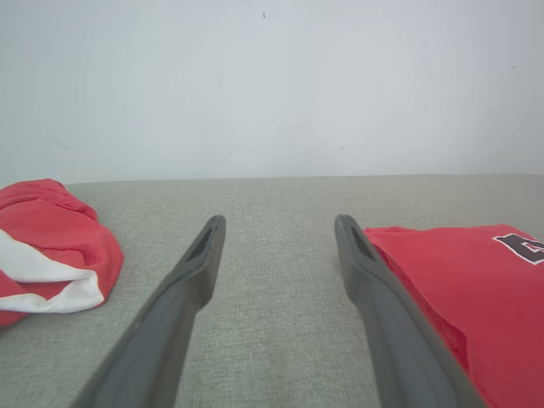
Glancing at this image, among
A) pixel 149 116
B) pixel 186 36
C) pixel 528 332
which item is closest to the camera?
pixel 528 332

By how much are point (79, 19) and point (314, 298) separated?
581 mm

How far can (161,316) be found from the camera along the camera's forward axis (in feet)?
0.218

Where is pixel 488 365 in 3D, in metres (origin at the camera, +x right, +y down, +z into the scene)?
(0.133, 0.099, 0.155)

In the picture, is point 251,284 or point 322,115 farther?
point 322,115

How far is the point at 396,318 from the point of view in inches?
2.49

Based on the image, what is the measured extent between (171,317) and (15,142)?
674mm

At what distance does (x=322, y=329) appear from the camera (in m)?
0.200

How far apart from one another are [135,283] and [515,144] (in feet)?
2.949

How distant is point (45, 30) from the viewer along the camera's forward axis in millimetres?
458

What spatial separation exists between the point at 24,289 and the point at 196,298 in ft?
0.611

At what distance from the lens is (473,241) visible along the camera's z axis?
0.243 metres

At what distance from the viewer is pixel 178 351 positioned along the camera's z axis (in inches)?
2.65

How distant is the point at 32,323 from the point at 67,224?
0.346 ft

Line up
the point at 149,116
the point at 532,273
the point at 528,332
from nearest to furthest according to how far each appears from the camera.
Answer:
the point at 528,332 < the point at 532,273 < the point at 149,116

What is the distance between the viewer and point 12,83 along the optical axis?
18.96 inches

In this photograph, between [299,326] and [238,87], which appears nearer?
[299,326]

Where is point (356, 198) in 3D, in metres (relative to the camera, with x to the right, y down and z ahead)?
(0.120, -0.008, 0.384)

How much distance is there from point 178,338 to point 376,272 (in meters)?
0.056

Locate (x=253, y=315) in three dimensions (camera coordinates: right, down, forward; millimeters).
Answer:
(-14, 86, 207)

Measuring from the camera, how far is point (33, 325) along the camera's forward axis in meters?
0.194

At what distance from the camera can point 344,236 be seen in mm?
94
